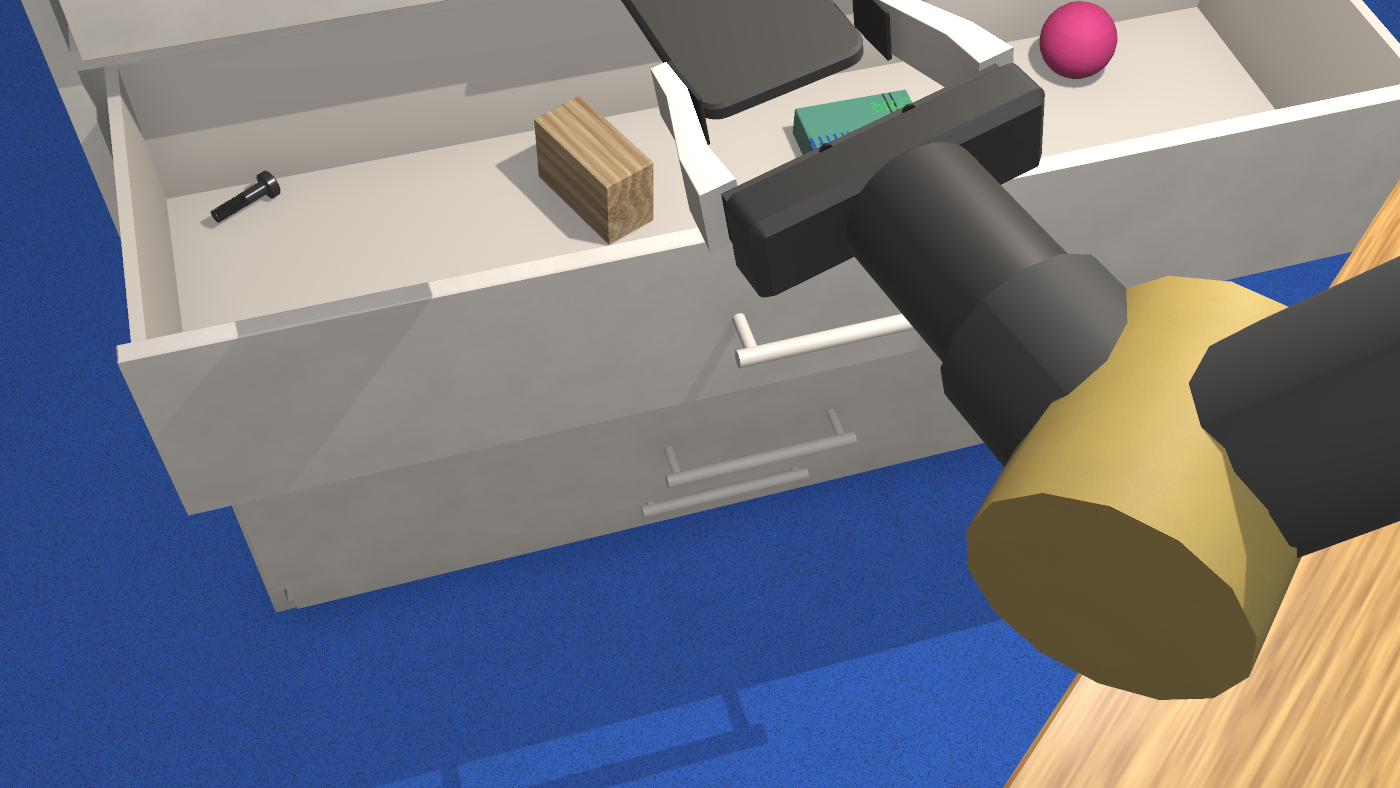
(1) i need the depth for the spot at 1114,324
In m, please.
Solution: 0.442 m
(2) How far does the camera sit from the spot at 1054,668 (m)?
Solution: 1.414 m
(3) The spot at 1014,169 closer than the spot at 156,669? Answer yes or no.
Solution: yes
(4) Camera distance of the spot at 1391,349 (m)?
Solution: 0.376 m
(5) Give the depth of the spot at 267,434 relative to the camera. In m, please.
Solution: 0.851 m
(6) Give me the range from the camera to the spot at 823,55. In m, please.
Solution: 0.572 m
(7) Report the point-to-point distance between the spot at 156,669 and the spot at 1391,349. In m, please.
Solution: 1.247 m
